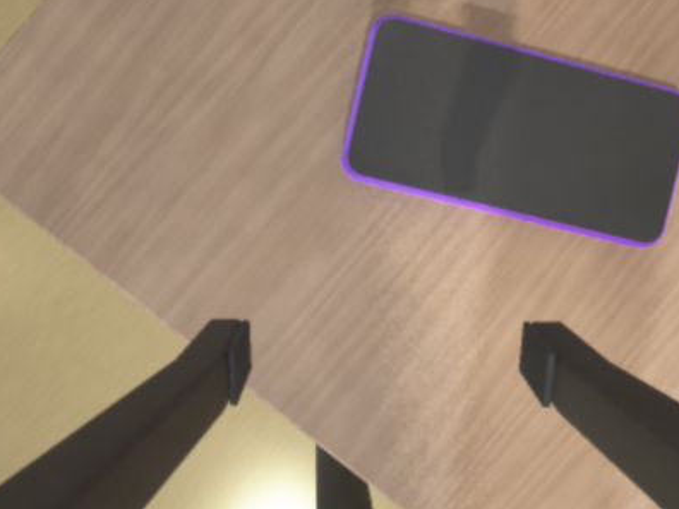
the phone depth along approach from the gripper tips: 88 mm.
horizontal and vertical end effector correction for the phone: Right 60 mm, up 53 mm.
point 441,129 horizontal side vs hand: Right.
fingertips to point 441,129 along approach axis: 86 mm.
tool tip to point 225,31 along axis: 96 mm.
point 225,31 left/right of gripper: Left.
